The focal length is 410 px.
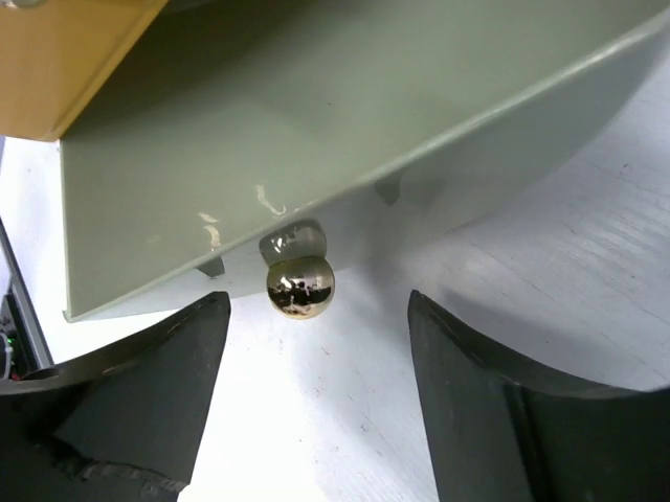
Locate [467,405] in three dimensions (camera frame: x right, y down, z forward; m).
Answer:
(0.028, 0.032, 0.087)

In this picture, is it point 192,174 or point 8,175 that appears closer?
point 192,174

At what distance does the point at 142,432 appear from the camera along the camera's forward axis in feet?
0.277

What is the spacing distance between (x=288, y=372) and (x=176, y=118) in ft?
0.476

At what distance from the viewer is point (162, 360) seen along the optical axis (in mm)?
94

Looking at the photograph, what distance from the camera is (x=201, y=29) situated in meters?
0.211

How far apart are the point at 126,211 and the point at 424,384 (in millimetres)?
155

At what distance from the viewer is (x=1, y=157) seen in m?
0.665

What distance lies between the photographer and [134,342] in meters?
0.096

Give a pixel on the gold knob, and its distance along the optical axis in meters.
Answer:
(300, 286), 0.131 meters

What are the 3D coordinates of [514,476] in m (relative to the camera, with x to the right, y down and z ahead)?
(0.030, 0.036, 0.067)

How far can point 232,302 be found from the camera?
255mm

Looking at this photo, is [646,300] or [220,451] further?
[220,451]

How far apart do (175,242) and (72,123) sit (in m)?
0.079

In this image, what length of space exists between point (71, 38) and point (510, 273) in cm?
17.8

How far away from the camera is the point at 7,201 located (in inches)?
24.99

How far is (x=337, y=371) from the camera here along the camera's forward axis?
7.93 inches
